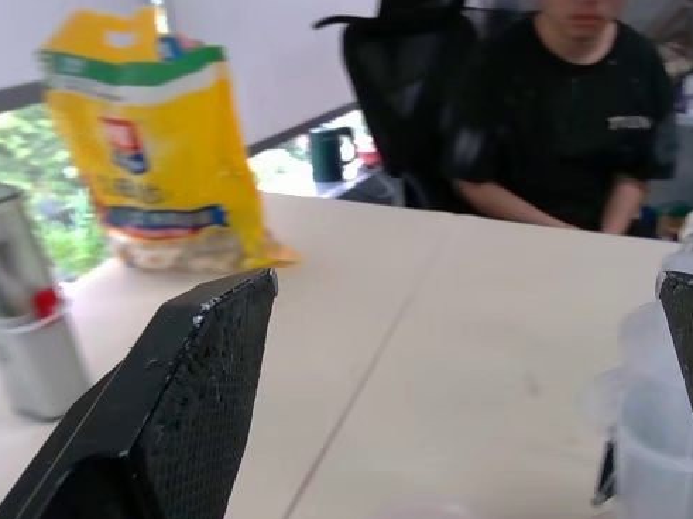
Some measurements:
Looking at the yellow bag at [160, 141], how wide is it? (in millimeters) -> ~186 millimeters
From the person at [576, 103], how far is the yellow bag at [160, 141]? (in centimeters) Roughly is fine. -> ~75 centimeters
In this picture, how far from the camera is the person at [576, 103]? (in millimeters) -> ~1021 millimeters
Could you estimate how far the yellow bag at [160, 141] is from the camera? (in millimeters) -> ~549 millimeters
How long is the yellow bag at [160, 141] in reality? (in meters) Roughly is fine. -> ~0.27 meters
